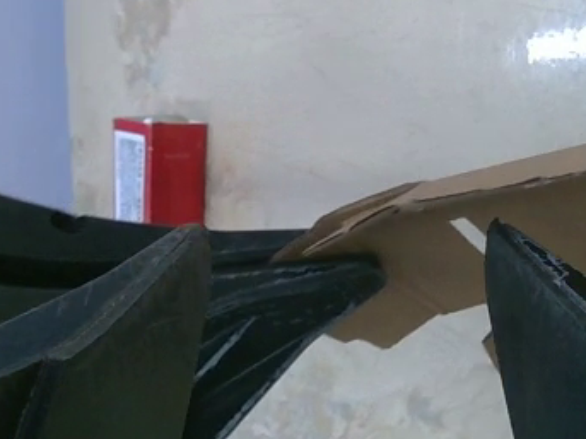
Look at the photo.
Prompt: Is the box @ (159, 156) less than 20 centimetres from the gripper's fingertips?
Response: Nope.

